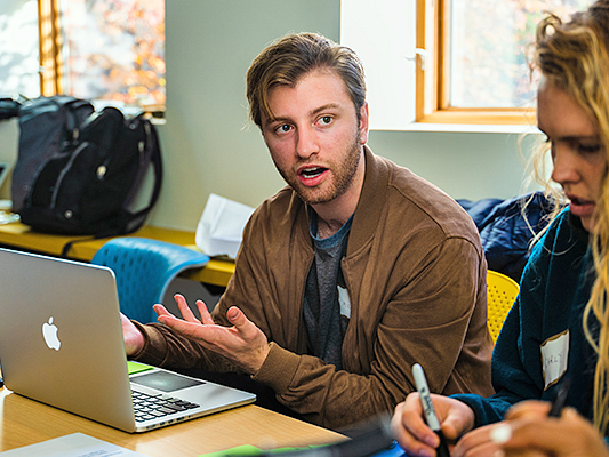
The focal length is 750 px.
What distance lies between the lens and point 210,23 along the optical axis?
2.99m

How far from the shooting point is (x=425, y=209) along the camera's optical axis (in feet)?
4.81

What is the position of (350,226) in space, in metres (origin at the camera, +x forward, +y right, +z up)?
(1.59, 0.10, 0.00)

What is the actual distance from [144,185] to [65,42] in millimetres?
1221

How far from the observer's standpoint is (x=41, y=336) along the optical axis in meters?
1.18

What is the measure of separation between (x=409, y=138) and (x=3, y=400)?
5.09 ft

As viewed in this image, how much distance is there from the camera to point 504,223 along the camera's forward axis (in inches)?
74.3

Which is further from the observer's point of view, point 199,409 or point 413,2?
point 413,2

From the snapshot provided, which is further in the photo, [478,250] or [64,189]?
[64,189]

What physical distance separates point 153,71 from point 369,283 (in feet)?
7.91

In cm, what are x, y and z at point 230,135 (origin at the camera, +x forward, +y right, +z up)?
(297, -29, 37)

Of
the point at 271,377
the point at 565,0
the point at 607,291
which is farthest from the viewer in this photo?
the point at 565,0

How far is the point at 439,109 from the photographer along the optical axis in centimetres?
256

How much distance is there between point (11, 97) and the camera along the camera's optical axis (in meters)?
4.08

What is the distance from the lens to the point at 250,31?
9.29 ft

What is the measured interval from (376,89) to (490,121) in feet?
1.33

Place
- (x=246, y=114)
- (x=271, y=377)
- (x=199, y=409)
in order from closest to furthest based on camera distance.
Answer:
(x=199, y=409)
(x=271, y=377)
(x=246, y=114)

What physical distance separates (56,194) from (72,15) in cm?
139

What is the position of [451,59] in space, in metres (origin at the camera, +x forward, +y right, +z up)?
(2.54, 0.50, 0.57)

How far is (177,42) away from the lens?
3.15 m

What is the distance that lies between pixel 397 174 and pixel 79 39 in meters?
2.95

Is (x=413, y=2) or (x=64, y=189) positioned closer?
(x=413, y=2)

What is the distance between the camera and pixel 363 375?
4.89 feet
